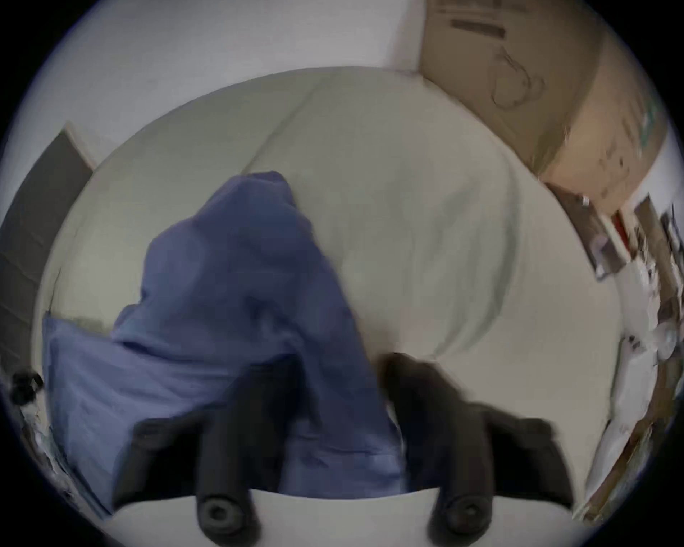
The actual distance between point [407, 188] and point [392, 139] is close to 8.5 centimetres.
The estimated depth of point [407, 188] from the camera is 15.8 centimetres.
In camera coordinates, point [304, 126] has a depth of 20.6 centimetres.
